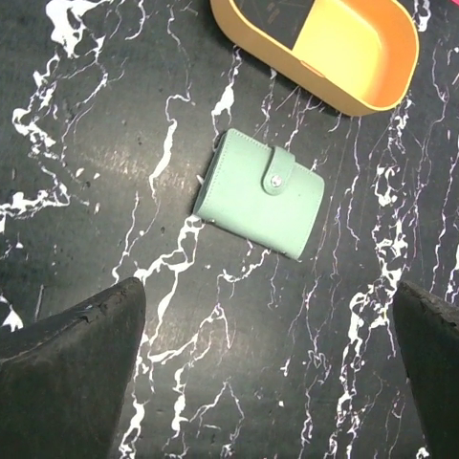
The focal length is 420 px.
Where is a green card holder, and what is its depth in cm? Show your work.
Position in the image: (260, 193)
Edge pixels: (244, 236), (281, 148)
Size in the image = √((281 − 244)² + (236 − 148)²) = 95 px
Physical size ≈ 8.1 cm
Depth = focal length × physical size ÷ size in the image = 420 × 8.1 ÷ 95 = 35.8 cm
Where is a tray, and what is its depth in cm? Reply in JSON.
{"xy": [339, 45], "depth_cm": 38.5}
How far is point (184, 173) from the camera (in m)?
0.333
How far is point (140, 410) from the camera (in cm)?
33.0
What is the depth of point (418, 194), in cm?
44.9
